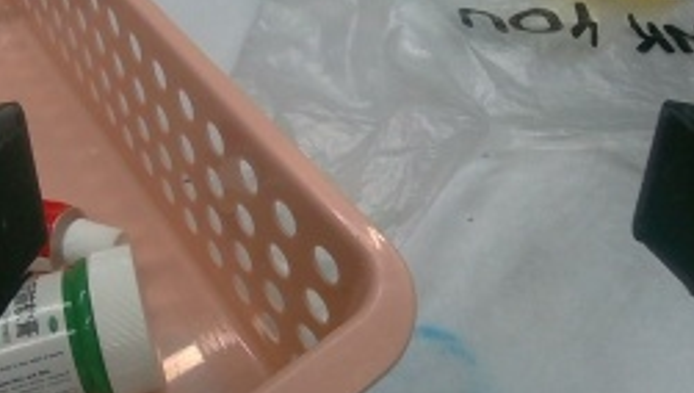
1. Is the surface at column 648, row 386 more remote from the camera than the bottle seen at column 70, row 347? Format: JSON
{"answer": true}
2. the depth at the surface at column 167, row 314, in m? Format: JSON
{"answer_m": 0.189}
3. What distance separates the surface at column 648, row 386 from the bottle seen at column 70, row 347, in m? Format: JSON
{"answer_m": 0.171}
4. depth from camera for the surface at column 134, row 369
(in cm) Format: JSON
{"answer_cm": 14.8}
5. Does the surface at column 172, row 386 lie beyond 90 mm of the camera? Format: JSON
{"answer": true}
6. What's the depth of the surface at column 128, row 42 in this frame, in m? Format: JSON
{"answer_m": 0.170}
